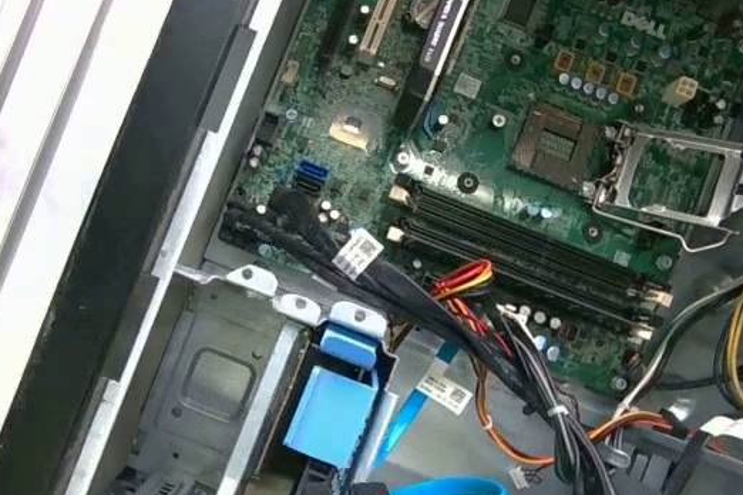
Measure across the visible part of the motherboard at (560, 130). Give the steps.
True size ~ 25.2 cm
Edge pixels: (300, 21), (741, 207)
Size in pixels = sqrt((741 - 300)**2 + (207 - 21)**2) = 479 px
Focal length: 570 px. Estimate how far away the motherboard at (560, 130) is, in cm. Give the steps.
Distance from the camera = focal length * true size / size in pixels = 570 * 25.2 / 479 = 30.0 cm
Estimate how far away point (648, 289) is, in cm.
29.9
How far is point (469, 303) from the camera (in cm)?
27.0
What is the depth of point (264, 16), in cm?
16.3
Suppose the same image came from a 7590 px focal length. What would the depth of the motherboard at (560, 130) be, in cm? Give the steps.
Distance from the camera = focal length * true size / size in pixels = 7590 * 25.2 / 479 = 399.3 cm
